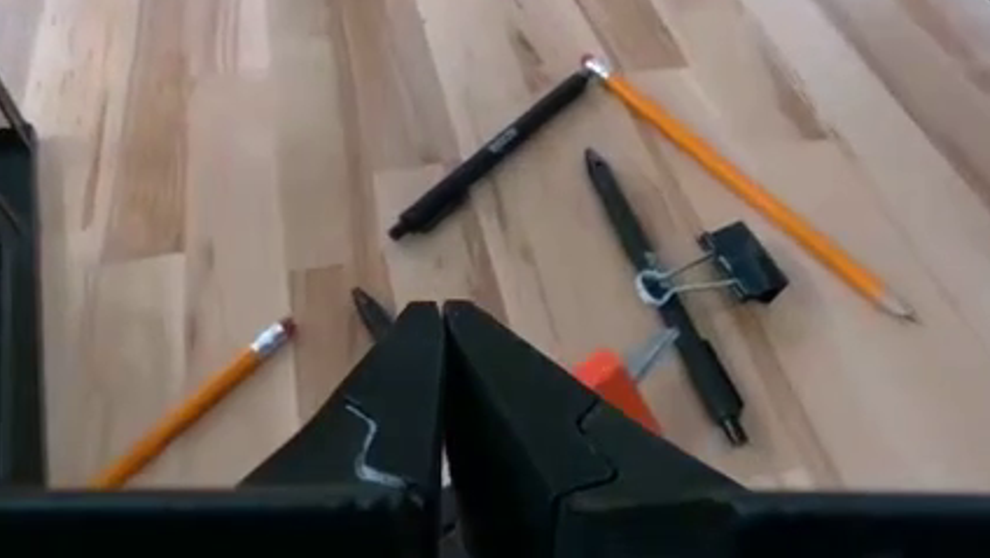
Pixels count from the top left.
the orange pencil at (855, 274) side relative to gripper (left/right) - right
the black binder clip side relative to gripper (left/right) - right
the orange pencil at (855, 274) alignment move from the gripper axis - 7 inches to the right / 3 inches down
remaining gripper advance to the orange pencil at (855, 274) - 7 inches
